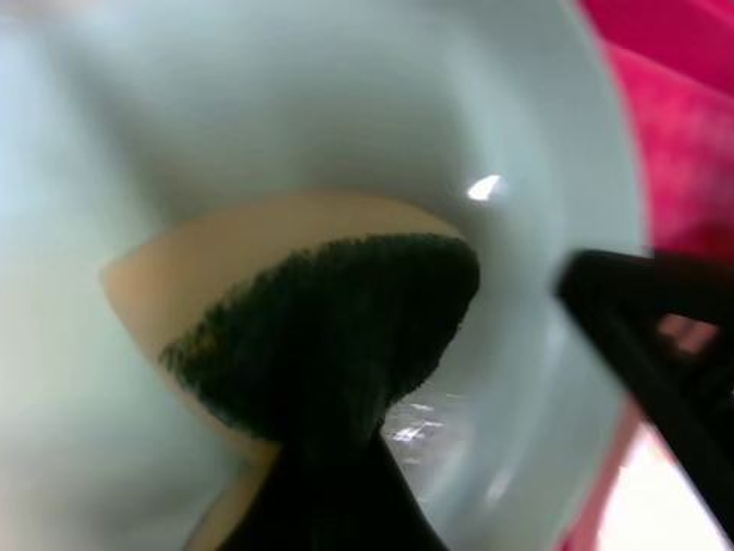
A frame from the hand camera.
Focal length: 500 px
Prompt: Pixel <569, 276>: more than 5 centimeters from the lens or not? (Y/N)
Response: Y

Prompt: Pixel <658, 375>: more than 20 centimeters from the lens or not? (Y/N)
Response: N

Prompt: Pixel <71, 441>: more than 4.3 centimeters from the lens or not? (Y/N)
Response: Y

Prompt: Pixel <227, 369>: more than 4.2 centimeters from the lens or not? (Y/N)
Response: Y

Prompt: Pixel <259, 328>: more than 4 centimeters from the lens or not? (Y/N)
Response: Y

